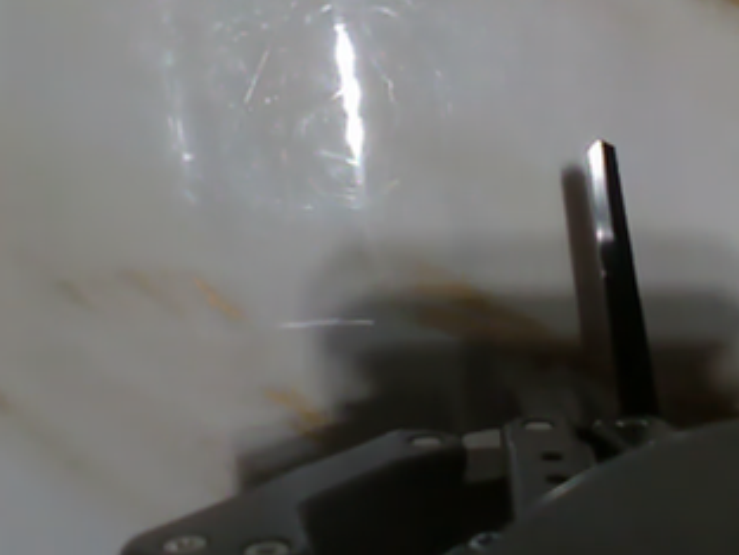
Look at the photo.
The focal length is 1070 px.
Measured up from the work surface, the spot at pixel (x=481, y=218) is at 0.0in.
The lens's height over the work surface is 9.5in.
